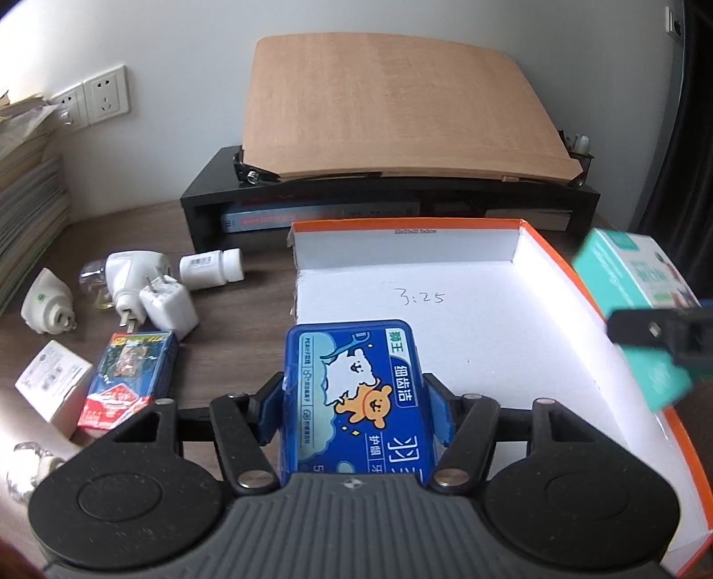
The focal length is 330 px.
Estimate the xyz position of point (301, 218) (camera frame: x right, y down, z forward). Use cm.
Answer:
(-6.0, -9.6, 36.1)

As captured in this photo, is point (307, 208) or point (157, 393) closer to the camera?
point (157, 393)

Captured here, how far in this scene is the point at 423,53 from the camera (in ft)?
1.121

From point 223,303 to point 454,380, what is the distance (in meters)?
0.194

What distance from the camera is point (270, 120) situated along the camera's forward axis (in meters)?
0.290

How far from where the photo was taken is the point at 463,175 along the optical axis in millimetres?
284

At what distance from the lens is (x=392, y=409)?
0.118 meters

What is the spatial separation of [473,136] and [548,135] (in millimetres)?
121

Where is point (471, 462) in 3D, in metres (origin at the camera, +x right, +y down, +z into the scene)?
(0.026, 0.035, 0.065)

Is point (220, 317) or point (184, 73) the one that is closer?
point (220, 317)

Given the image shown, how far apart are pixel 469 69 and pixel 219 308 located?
0.421m

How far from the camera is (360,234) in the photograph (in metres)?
0.281

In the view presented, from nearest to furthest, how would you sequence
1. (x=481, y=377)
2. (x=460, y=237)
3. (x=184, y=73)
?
(x=481, y=377), (x=460, y=237), (x=184, y=73)

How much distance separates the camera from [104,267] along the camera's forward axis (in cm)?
23.1

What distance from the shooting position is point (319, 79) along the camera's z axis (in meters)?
0.311

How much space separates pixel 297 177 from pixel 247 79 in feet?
0.820

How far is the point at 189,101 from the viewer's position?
37.0 cm

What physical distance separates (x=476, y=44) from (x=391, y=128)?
27.0cm

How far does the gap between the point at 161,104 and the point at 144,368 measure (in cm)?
40.5

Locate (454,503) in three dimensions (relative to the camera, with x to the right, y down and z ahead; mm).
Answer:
(18, 37, 52)

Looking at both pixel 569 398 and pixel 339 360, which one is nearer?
pixel 339 360

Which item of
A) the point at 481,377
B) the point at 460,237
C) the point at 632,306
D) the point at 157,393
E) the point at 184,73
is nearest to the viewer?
the point at 632,306

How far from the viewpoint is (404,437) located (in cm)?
11.1
